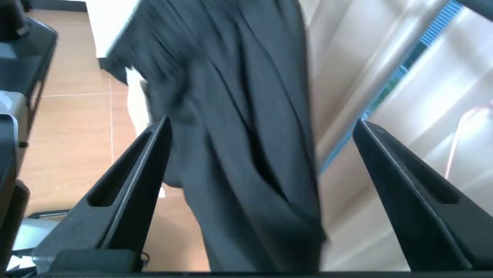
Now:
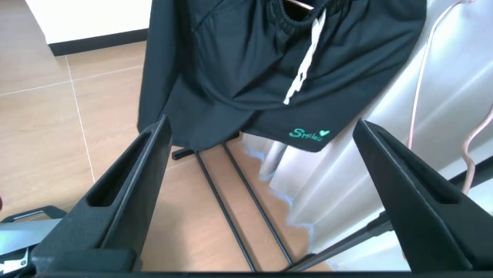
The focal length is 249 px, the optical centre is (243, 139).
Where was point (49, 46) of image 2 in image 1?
[98, 59]
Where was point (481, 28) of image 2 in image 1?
out of view
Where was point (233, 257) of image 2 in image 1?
out of view
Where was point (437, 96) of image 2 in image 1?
[459, 179]
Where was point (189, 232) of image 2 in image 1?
[193, 260]
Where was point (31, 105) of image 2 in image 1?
[71, 109]
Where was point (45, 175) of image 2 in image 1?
[70, 177]
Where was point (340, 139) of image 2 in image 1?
[359, 197]
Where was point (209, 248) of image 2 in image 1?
out of view
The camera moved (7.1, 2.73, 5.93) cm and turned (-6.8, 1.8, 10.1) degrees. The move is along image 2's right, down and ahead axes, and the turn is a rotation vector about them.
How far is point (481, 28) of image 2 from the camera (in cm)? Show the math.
In image 1: out of view, so can't triangulate
Estimated depth ≈ 39.6 cm
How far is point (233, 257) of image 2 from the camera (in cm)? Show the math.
In image 1: out of view, so can't triangulate
Estimated depth ≈ 108.5 cm
